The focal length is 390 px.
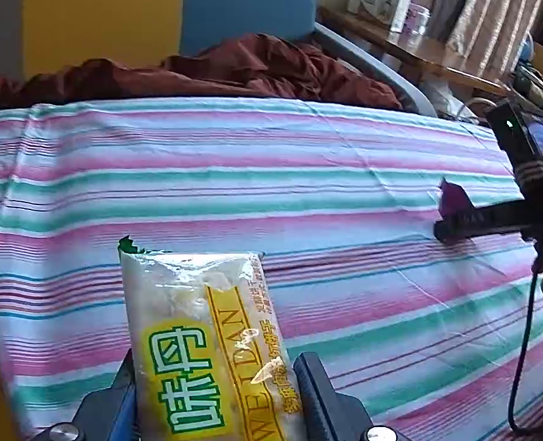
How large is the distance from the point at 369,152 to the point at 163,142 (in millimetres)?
237

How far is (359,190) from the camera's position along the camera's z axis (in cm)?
38.0

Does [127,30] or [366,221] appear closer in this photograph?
[366,221]

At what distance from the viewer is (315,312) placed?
9.75 inches

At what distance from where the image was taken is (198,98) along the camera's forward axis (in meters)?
0.453

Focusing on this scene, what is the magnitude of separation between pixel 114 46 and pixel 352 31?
71.2 cm

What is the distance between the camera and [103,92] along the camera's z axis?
16.15 inches

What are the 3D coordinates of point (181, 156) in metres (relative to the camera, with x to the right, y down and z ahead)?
(-0.081, -0.059, 0.347)

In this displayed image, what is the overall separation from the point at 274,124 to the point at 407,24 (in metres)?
1.115

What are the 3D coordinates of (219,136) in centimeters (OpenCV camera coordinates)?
(-5.1, -8.7, 39.1)

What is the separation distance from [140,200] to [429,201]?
297mm

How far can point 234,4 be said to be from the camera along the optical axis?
86.0cm

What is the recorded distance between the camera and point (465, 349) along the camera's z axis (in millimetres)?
254

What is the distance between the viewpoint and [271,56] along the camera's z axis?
0.639 metres

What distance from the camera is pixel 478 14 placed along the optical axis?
1304 mm

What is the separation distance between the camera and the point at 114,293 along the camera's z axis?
8.57 inches

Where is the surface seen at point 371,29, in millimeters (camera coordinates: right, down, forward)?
(327, -598, 1086)

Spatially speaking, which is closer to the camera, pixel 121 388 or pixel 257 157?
pixel 121 388

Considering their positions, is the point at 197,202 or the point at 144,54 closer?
the point at 197,202

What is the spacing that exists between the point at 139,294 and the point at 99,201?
197 millimetres

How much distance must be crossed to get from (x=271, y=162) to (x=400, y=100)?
507mm

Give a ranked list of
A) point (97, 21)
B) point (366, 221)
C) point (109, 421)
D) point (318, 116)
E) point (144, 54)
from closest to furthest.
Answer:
1. point (109, 421)
2. point (366, 221)
3. point (318, 116)
4. point (97, 21)
5. point (144, 54)

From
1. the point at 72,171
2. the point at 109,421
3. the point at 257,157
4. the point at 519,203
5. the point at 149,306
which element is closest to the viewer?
the point at 109,421
